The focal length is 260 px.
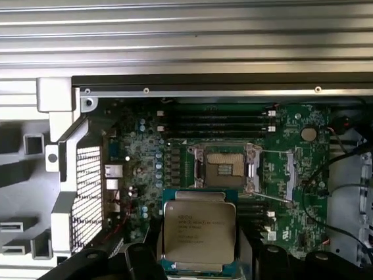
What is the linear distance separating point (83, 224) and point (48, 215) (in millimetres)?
163

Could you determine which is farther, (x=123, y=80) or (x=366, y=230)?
(x=366, y=230)

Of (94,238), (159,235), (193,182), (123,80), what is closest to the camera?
(159,235)

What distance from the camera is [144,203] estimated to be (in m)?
0.373

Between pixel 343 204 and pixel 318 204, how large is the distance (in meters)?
0.044

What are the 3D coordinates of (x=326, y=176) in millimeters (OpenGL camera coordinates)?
(193, -51, -357)

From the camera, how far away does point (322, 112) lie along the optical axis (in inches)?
14.17

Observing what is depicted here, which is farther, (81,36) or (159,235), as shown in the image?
(81,36)

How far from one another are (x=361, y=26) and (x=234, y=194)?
14.62 inches

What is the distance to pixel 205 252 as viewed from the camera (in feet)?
0.454

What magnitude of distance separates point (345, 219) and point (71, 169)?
0.377 metres

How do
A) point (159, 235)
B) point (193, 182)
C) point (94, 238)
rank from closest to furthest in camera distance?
point (159, 235) → point (94, 238) → point (193, 182)

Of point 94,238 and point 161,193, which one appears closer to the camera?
point 94,238

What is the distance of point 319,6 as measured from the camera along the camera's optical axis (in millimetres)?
378

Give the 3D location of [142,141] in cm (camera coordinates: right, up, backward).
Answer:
(-6.4, -0.3, -37.1)

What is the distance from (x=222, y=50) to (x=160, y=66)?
0.308 feet

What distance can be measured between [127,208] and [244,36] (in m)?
0.304

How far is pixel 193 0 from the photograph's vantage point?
38.5 centimetres

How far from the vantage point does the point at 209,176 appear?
364 mm

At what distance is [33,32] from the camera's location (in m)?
0.391

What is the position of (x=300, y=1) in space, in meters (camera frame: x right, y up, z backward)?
(0.163, 0.198, -0.378)

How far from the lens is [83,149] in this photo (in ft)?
0.937

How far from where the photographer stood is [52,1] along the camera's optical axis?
15.49 inches
